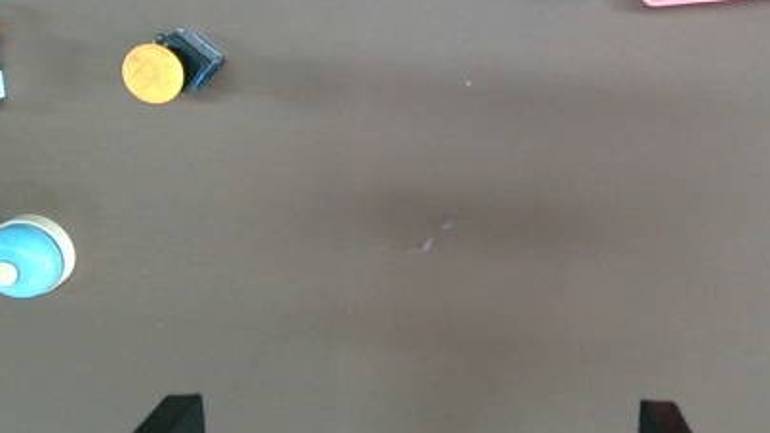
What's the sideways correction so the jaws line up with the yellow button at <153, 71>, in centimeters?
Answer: Roughly 19.5 cm to the left.
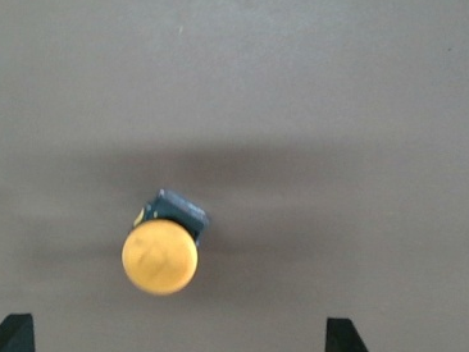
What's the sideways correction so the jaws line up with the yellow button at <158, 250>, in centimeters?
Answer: Roughly 1.9 cm to the left.
